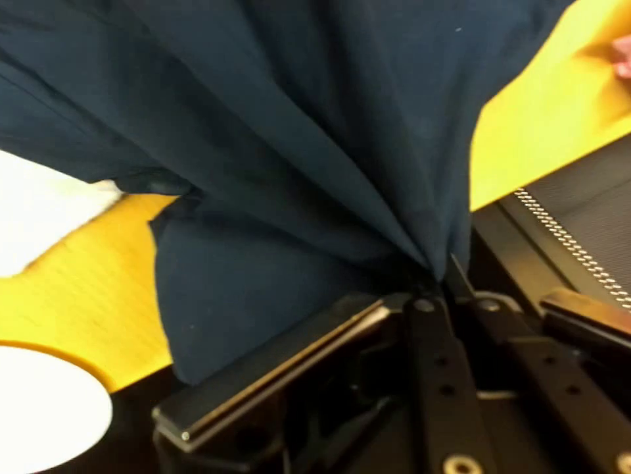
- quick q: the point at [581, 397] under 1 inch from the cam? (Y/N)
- N
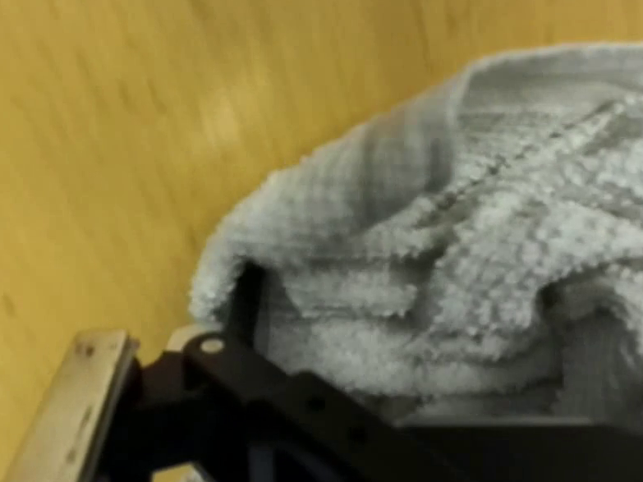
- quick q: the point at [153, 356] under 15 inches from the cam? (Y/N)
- Y
